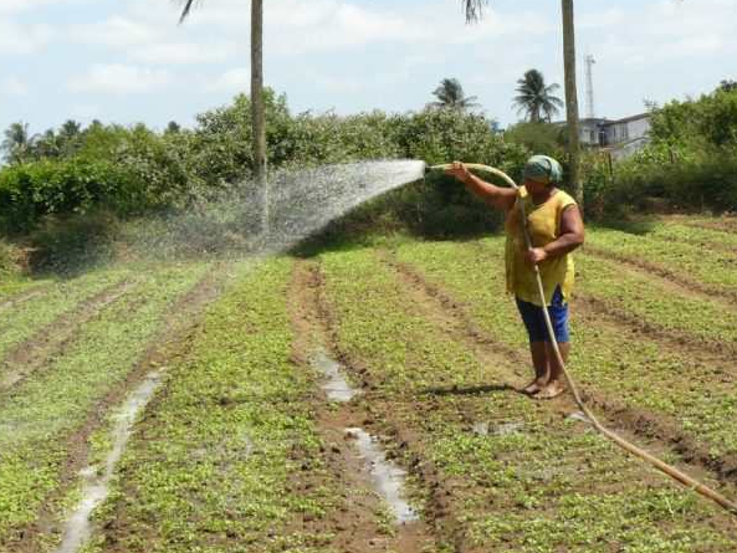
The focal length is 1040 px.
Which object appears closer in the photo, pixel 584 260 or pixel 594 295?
pixel 594 295

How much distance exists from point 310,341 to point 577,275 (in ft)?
15.2

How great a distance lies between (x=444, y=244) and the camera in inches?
731

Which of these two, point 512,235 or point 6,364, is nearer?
point 512,235

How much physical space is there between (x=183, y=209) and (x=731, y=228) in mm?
9595

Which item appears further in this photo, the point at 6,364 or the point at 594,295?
the point at 594,295

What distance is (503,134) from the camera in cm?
2209

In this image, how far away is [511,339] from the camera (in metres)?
9.87

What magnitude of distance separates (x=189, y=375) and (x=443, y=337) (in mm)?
2613

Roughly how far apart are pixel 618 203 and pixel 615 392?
44.3ft

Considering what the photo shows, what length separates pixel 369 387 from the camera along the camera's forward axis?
846 cm

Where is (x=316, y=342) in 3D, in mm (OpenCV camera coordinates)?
(-533, 673, 10640)

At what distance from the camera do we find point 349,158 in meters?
19.5

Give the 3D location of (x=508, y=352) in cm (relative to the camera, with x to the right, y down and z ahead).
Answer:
(126, 68, 934)

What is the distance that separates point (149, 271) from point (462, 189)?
6451mm

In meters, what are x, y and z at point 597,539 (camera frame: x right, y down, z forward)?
(1.04, 1.20, 4.77)

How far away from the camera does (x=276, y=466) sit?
624cm

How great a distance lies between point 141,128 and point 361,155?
14.8 feet

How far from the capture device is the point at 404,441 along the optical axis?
6702 mm

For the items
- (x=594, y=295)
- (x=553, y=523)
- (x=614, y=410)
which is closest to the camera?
(x=553, y=523)

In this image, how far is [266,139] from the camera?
19.5m

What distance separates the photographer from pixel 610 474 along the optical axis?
5612mm

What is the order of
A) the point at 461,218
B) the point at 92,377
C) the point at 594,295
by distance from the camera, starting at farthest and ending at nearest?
the point at 461,218
the point at 594,295
the point at 92,377
